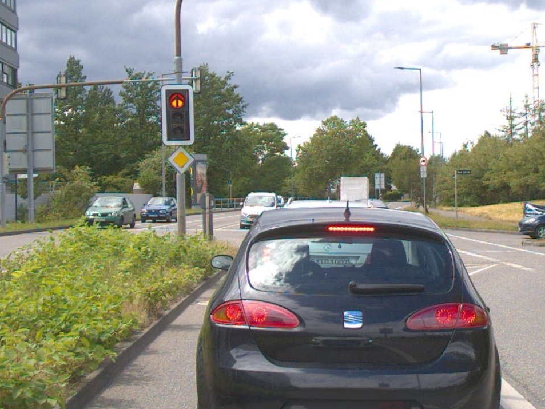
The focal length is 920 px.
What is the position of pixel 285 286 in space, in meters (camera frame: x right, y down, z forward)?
(0.07, 0.42, 4.98)

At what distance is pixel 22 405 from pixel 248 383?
1.49 metres

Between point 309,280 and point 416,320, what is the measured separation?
0.77 meters

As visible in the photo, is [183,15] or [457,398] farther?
[183,15]

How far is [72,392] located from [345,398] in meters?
2.61

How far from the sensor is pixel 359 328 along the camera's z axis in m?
4.78

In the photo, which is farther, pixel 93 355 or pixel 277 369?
pixel 93 355

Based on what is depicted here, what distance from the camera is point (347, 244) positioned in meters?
4.95

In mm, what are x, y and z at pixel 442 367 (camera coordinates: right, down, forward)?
(893, 815, 4810)

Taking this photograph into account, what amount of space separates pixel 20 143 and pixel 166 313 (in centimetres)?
3329

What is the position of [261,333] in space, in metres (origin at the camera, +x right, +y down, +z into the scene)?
(-0.06, 0.64, 4.85)

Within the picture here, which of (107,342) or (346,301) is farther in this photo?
(107,342)

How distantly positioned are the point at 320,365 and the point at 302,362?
0.36 ft

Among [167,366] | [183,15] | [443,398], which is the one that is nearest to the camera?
[443,398]

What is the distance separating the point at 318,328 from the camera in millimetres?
4776

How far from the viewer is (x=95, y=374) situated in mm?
7347

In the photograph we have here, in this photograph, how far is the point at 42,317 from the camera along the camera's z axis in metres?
8.07

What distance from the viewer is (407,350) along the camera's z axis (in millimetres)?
4720

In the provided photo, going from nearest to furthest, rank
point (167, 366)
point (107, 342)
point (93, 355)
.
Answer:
point (93, 355), point (107, 342), point (167, 366)

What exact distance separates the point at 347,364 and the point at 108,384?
328 cm

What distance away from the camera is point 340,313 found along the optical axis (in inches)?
186

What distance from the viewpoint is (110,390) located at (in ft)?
24.1

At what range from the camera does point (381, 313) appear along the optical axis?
15.6ft
